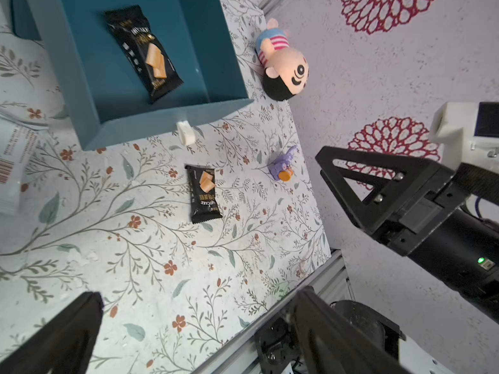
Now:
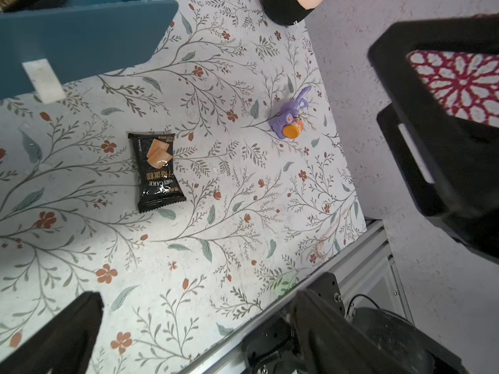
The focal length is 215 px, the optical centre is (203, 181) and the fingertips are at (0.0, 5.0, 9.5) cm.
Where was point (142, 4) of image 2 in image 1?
[238, 100]
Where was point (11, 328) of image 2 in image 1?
[111, 302]
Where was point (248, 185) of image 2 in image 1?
[256, 212]
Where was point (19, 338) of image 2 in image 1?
[115, 310]
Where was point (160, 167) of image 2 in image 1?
[207, 192]
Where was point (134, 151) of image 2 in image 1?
[189, 178]
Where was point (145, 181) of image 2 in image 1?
[198, 200]
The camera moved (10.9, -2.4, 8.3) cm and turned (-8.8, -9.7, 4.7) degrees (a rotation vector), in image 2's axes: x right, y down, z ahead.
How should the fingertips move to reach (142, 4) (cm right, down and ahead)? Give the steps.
In image 1: (238, 100)
Lens distortion: small
With the camera's turn undone = (238, 100) rotated by (8.8, 9.7, -4.7) degrees = (272, 50)
Shift in x = 272 - 142 = 130 px
Pixels from centre = 272 - 203 = 69 px
Depth = (focal length * move right - pixels from centre * move ahead) / shift = (215 * 10.9 - 69 * 8.3) / 130 = (2343.5 - 572.7) / 130 = 1770.8 / 130 = 13.6 cm
Right of the camera ~ -3.9 cm
Down from the camera ~ -10.5 cm
From the fingertips = (right, down, depth) - fingertips = (-3.9, -10.5, 13.6) - (0.0, 5.0, 9.5) = (-3.9, -15.5, 4.1) cm
Between the fingers? no
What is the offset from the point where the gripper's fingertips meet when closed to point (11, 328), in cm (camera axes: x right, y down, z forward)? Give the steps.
In image 1: (111, 302)
Lens distortion: small
With the camera's turn undone = (111, 302) rotated by (8.8, 9.7, -4.7) degrees = (164, 262)
Shift in x = 164 - 11 = 153 px
Pixels from centre = 164 - 203 = -39 px
Depth = (focal length * move right - pixels from centre * move ahead) / shift = (215 * 10.9 - (-39) * 8.3) / 153 = (2343.5 - (-323.7)) / 153 = 2667.2 / 153 = 17.4 cm
Right of the camera ~ -15.6 cm
Down from the camera ~ 11.3 cm
From the fingertips = (right, down, depth) - fingertips = (-15.6, 11.3, 17.4) - (0.0, 5.0, 9.5) = (-15.6, 6.3, 7.9) cm
Between the fingers? no
